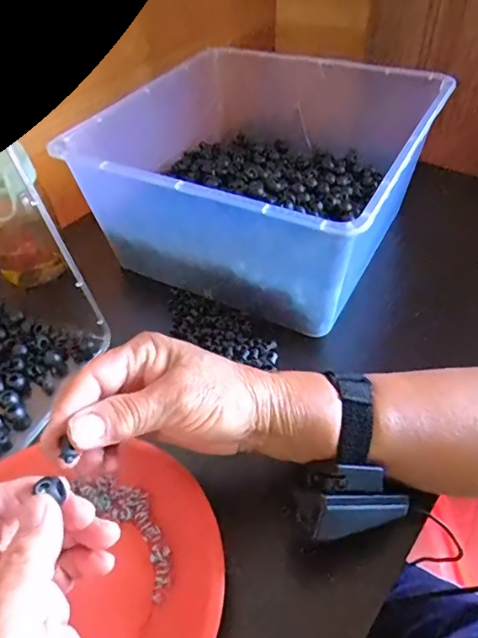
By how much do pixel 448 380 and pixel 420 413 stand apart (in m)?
0.040

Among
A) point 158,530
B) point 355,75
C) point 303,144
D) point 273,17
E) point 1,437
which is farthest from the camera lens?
point 273,17

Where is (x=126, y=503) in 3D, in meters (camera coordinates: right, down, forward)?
(-0.079, 0.131, 0.337)

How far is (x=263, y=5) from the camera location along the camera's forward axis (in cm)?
90.2

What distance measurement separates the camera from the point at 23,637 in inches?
6.86

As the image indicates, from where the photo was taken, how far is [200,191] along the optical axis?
0.370m

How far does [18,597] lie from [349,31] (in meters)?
0.914

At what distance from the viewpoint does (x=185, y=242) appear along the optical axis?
1.432 ft

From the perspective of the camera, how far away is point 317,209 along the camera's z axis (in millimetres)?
492

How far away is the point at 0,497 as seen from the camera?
8.67 inches

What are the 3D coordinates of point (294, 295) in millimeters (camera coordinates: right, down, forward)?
(47, -21, 411)

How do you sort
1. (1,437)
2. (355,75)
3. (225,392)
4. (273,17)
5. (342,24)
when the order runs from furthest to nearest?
(273,17) → (342,24) → (355,75) → (1,437) → (225,392)

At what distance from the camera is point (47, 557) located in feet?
0.650

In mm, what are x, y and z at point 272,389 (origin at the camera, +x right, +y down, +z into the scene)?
(20, 42, 285)

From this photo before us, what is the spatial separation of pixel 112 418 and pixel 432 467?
7.95 inches

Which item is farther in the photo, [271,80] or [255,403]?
[271,80]

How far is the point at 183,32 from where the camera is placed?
3.307 feet

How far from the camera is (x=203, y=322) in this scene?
458 millimetres

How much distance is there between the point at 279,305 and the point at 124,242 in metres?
0.173

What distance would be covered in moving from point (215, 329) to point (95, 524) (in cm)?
23.1

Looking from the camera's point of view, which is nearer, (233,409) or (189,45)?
(233,409)

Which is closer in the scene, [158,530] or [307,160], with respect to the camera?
[158,530]

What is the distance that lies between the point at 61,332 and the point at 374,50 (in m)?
0.612
